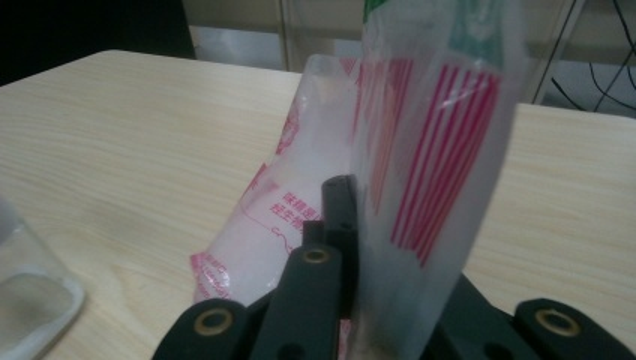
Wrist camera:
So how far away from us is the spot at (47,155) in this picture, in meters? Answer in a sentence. Relative to the camera, the spot at (47,155) sits at a depth of 0.329 metres.
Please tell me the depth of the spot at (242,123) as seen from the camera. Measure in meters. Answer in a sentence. Judging by eye, the spot at (242,123) is 0.360 metres from the camera.
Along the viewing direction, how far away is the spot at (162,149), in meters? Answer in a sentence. Along the camera's viewing axis, the spot at (162,149) is 0.328 metres out.
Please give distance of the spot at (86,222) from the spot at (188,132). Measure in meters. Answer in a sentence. Going straight from the spot at (86,222) to the spot at (188,132) covers 0.136 metres.
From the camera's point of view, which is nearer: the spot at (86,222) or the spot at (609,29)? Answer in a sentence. Between the spot at (86,222) and the spot at (609,29), the lens is nearest to the spot at (86,222).
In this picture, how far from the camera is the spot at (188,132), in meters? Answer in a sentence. The range from the camera to the spot at (188,132) is 0.350 metres.
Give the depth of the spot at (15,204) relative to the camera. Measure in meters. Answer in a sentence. The spot at (15,204) has a depth from the camera of 0.277 metres.
